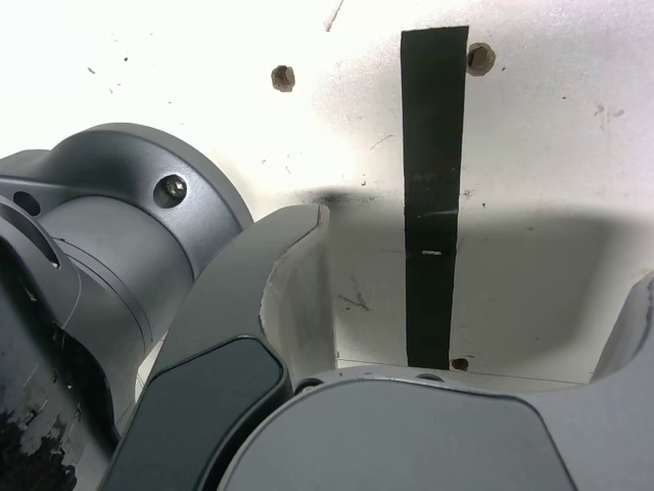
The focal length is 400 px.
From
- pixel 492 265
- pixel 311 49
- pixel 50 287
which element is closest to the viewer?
pixel 50 287

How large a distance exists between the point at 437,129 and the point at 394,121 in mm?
15

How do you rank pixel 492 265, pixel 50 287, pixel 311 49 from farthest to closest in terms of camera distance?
pixel 492 265, pixel 311 49, pixel 50 287

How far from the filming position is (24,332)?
3.88 inches

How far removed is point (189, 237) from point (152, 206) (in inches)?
0.71

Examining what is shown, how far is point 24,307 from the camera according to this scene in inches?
3.92

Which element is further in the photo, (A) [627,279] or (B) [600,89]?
(A) [627,279]

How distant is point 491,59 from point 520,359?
0.428 feet

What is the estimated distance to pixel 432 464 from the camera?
0.162ft

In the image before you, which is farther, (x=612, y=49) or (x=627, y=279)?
(x=627, y=279)

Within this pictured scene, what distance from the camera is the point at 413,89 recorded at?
131mm

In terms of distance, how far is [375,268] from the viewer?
6.77 inches

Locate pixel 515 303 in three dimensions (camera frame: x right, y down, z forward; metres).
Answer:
(0.080, 0.024, 0.166)

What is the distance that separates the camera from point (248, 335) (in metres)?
0.075

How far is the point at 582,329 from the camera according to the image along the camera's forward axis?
166 millimetres

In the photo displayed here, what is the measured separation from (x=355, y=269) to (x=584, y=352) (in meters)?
0.106

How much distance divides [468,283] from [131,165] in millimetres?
142

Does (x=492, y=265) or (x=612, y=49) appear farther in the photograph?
(x=492, y=265)

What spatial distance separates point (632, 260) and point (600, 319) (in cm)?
3.0

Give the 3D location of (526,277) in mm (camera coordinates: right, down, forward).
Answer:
(81, 13, 158)

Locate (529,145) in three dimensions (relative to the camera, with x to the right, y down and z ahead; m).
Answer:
(0.069, -0.033, 0.132)

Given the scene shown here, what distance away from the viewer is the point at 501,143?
0.438ft

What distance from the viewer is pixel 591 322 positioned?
163 millimetres
